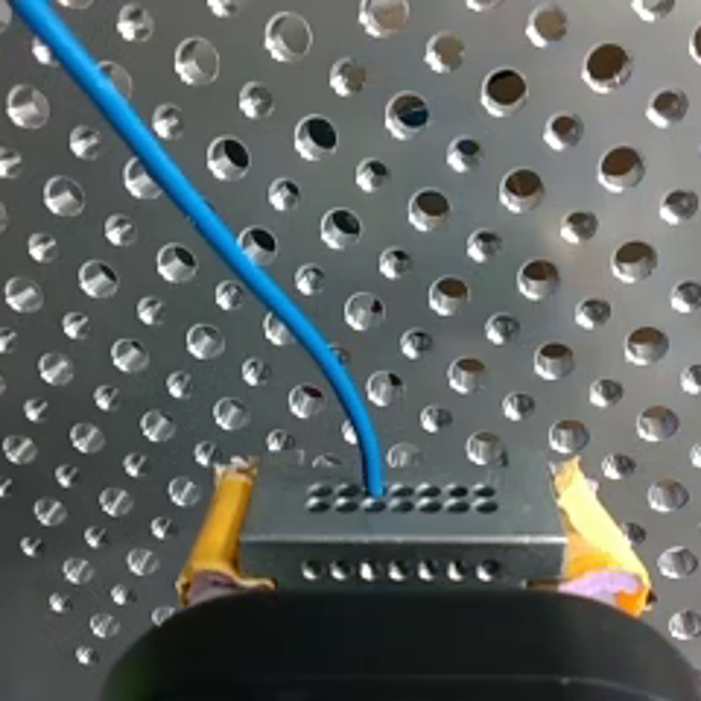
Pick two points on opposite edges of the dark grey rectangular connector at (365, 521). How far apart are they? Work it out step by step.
True span ≈ 4.0 cm
Opposite edges: (246, 521), (559, 521)
Span in the image = 559 − 246 = 313 px
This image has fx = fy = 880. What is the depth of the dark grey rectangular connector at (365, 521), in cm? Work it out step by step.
Distance = focal length × true span / span in the image = 880 × 4.0 / 313 = 11.2 cm
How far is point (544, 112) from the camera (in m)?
0.177
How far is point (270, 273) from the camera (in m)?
0.201
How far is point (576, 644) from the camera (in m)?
0.078
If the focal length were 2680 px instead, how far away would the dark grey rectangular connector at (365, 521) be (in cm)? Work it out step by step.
Distance = focal length × true span / span in the image = 2680 × 4.0 / 313 = 34.2 cm
